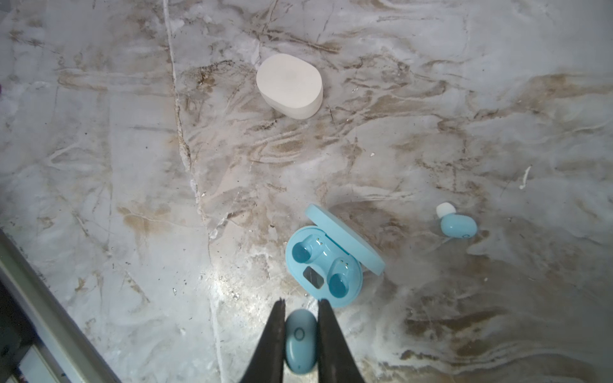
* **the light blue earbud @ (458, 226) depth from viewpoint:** 14.9 centimetres.
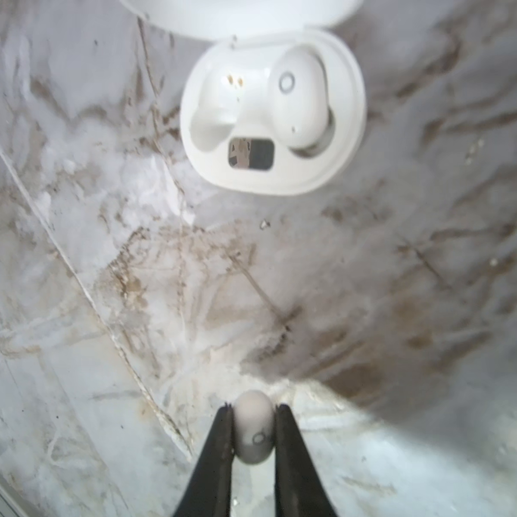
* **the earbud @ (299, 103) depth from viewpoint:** 7.8 centimetres.
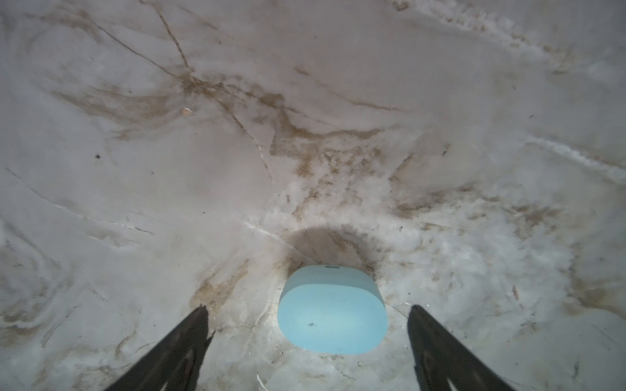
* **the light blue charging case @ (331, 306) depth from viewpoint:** 11.6 centimetres.
